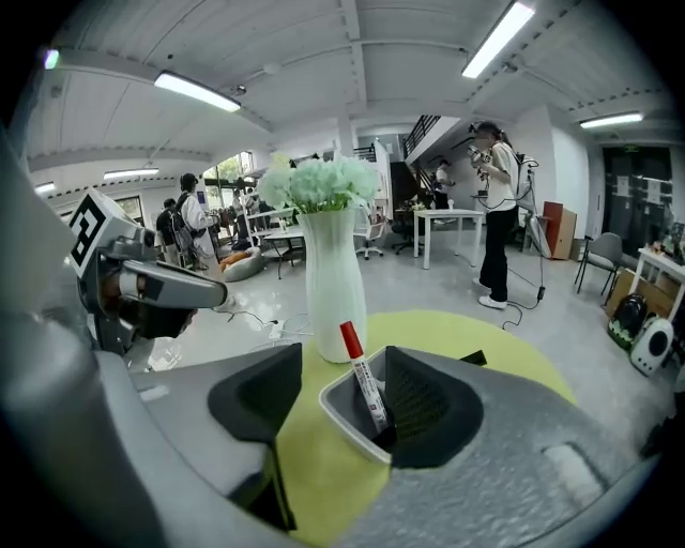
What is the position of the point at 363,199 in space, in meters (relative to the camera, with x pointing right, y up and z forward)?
(0.020, 0.075, 0.161)

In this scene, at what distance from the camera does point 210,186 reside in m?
4.791

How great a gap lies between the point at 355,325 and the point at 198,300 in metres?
0.203

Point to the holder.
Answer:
(340, 411)

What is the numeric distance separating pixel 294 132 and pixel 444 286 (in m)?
3.800

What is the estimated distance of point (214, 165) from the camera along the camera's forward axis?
299.8cm

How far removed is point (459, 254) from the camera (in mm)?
2346

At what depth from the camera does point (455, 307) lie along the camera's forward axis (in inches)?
49.77

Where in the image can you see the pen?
(362, 383)

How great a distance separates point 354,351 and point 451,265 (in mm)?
2374

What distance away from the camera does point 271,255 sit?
3001 millimetres

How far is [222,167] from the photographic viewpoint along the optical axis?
5.117 metres

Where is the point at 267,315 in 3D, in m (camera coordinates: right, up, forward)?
(-0.767, -0.445, 1.498)

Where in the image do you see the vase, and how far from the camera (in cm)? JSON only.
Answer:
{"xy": [334, 287], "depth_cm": 21.1}

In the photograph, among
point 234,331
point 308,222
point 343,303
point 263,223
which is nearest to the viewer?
point 308,222

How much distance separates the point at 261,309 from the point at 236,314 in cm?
31.0

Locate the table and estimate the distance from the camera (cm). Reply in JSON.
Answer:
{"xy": [481, 326], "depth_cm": 26.4}

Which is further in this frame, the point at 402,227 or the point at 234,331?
the point at 402,227

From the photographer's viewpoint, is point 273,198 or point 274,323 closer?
point 273,198

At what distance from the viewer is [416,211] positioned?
2148mm

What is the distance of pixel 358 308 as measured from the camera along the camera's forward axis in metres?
0.236
